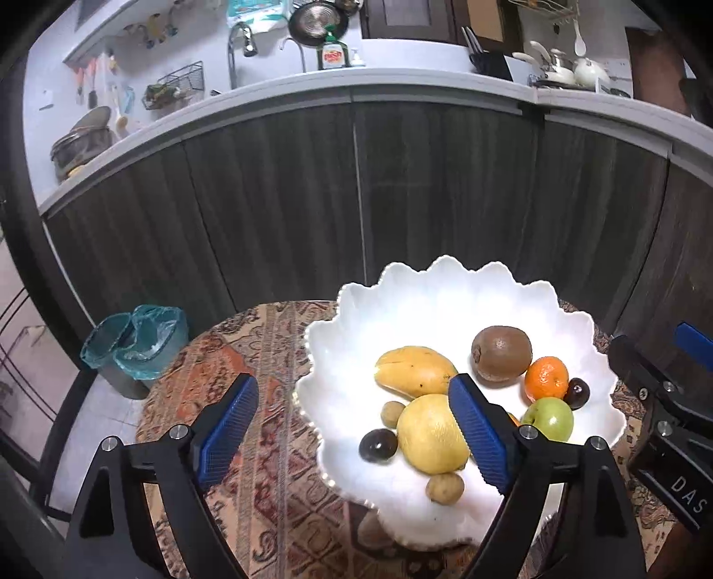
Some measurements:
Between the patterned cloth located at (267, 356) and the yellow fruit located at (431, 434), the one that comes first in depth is the yellow fruit.
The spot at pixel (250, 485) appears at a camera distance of 18.0 cm.
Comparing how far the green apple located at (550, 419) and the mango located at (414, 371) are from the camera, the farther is the mango.
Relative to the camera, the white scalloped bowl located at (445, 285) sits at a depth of 30.0 cm.
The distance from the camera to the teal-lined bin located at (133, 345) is 67.3 cm.
